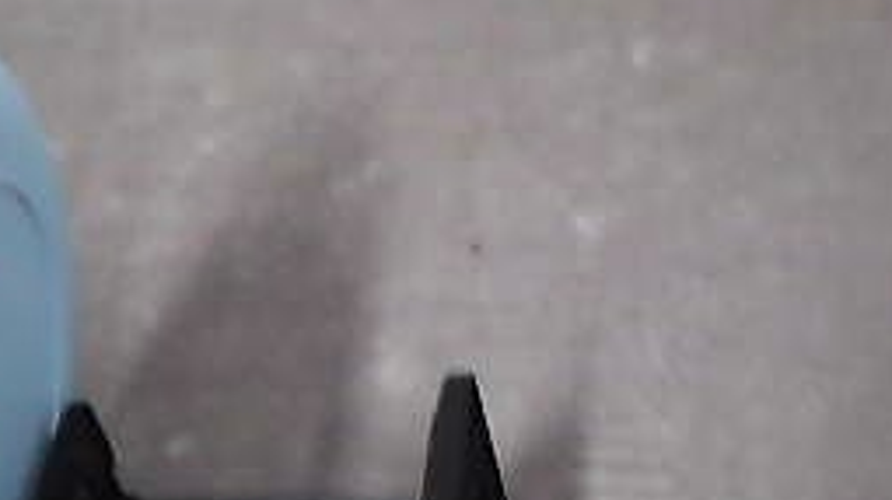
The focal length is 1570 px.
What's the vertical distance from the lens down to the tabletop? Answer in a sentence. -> The camera is at 41.0 cm.
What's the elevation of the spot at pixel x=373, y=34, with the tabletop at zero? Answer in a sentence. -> It's 0.0 cm up.
